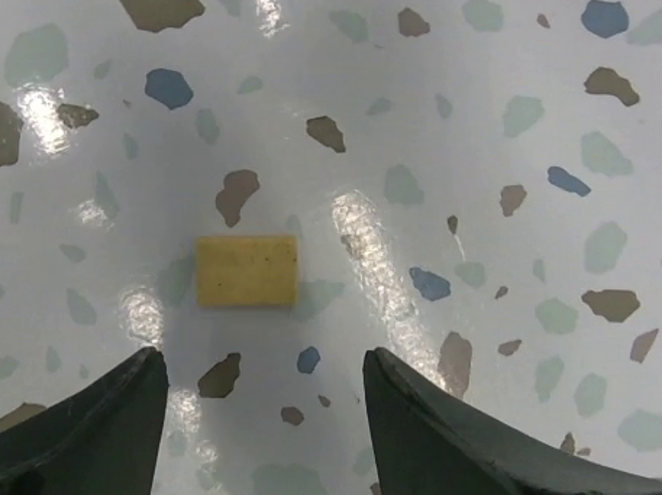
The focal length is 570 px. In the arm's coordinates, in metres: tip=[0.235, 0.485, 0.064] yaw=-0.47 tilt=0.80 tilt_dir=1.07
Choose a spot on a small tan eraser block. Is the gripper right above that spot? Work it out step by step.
Small tan eraser block: at (246, 269)
Spot straight below the gripper: (259, 332)
Gap right in the picture ~ -0.005 m
Gap up in the picture ~ 0.022 m
Picture right, in the arm's axes = (cos(yaw), sin(yaw)) = (cos(-0.47), sin(-0.47)) = (0.892, -0.453)
Picture up, in the arm's axes = (-sin(yaw), cos(yaw)) = (0.453, 0.892)
Move = gap right * picture right + gap up * picture up = -0.005 * (0.892, -0.453) + 0.022 * (0.453, 0.892) = (0.006, 0.022) m
New position = tip + move = (0.235, 0.485) + (0.006, 0.022) = (0.241, 0.507) m
Length of the move = sqrt(0.006**2 + 0.022**2) = 0.023 m
Lined up (within 0.02 m)? 0.023 >= 0.02, so no
